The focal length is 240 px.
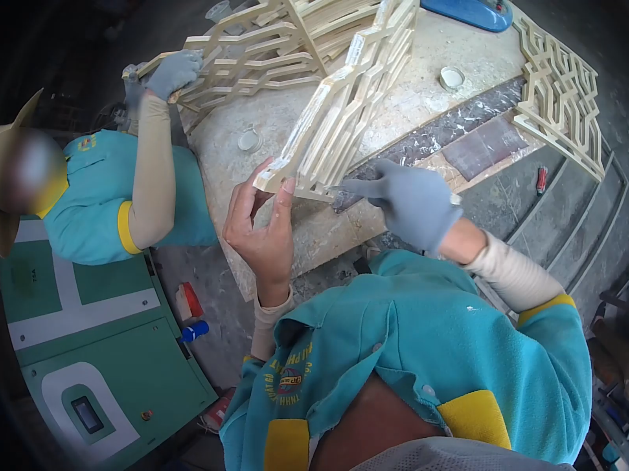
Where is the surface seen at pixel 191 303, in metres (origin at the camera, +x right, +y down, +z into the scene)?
(-1.018, 0.540, 1.732)

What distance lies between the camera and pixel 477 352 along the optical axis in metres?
0.155

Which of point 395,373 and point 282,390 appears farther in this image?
point 282,390

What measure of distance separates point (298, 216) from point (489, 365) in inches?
20.13

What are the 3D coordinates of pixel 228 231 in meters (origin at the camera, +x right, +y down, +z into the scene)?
(-0.088, -0.004, 0.236)

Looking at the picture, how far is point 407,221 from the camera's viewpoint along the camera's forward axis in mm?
237

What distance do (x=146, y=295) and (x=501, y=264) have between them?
6.890 ft

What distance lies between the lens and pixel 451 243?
21.9 centimetres

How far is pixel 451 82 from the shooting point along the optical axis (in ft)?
1.328

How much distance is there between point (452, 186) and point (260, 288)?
1.375 feet

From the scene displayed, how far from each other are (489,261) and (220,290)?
1.857 m

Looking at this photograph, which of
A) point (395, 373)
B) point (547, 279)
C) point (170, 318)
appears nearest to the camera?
point (395, 373)

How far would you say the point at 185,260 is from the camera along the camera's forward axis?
6.046 ft

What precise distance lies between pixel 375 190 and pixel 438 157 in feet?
0.970

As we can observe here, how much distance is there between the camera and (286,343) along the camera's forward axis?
265 millimetres

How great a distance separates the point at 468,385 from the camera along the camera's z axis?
13.4 cm

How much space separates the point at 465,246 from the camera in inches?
8.59

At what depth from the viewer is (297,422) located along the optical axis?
0.140 metres

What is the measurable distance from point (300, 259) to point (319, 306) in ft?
0.972

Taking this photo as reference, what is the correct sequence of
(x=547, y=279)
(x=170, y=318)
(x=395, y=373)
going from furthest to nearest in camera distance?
(x=170, y=318) > (x=547, y=279) > (x=395, y=373)

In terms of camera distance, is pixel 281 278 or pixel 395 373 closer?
pixel 395 373

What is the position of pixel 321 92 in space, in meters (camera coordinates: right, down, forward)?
(0.003, -0.153, 0.227)
